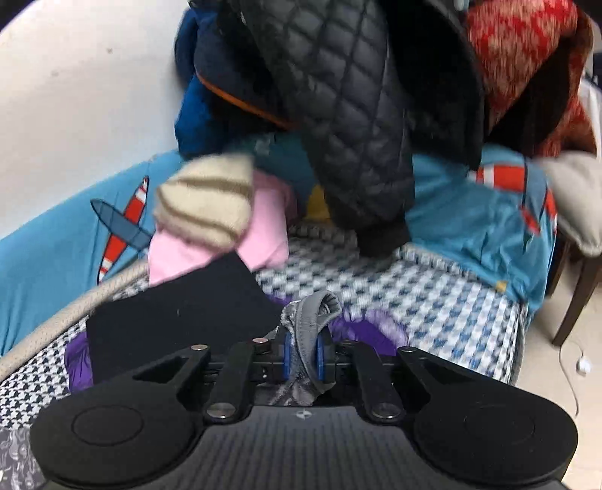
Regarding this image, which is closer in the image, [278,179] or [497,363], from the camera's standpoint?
[497,363]

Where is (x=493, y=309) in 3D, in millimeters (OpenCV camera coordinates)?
(229, 58, 275)

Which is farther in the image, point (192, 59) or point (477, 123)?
point (192, 59)

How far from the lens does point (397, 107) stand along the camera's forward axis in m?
0.266

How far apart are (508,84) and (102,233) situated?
2.033ft

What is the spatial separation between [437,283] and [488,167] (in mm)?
159

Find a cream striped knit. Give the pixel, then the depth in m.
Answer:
(207, 196), 0.374 m

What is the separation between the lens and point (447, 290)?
0.307 m

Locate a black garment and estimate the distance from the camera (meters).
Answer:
(177, 313), 0.232 meters

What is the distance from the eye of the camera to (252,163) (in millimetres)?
434

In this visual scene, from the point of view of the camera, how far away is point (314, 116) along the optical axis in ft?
0.876

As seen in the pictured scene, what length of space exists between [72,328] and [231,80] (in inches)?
17.89

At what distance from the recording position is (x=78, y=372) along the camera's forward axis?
0.197m

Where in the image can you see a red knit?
(527,64)

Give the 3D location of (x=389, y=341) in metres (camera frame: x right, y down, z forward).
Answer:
(0.070, 0.065, 0.213)

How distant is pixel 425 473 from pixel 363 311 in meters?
0.268

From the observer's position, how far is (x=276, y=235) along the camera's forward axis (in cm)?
40.0

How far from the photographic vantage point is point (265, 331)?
0.712 feet

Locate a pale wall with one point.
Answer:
[75,94]

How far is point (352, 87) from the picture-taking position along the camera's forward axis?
253 millimetres

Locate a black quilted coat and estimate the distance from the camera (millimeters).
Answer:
(350,113), 260 millimeters

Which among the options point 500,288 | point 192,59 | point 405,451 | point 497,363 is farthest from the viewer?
point 192,59
